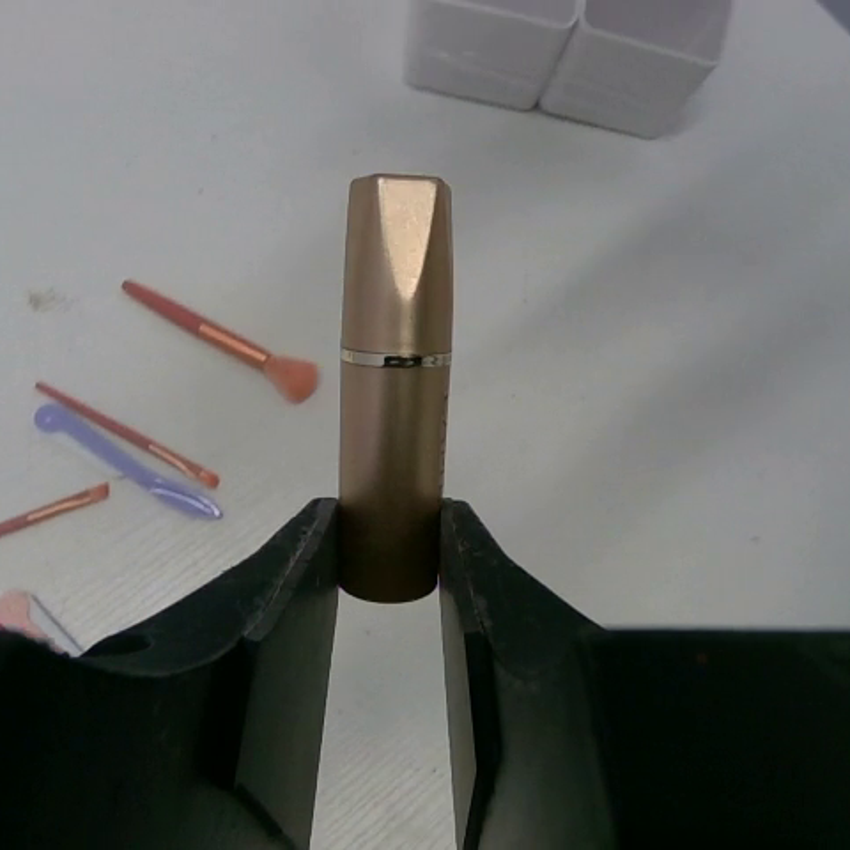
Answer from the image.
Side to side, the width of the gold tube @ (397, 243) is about 0.8 inches.
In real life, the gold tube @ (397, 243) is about 3.0 inches long.
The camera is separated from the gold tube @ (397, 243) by 4.6 inches.
